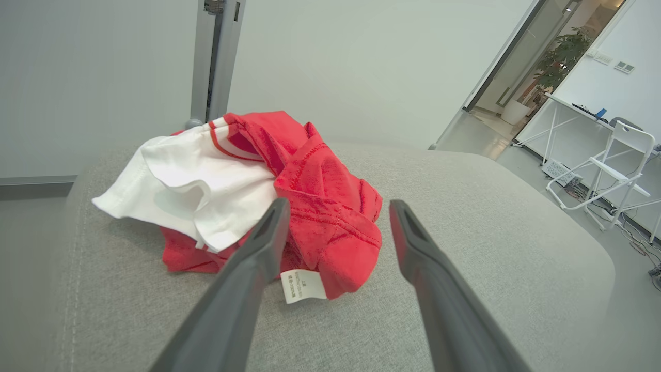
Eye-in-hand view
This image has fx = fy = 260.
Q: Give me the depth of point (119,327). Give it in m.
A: I'd say 0.168m.
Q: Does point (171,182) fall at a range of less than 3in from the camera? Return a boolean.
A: False
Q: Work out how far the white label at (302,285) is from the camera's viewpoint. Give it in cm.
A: Roughly 18.8cm from the viewpoint.
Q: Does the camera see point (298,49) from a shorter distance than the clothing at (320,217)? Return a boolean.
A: False
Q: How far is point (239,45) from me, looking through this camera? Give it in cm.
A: Roughly 52.4cm from the viewpoint.
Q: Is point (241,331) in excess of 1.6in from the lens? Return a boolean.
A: True
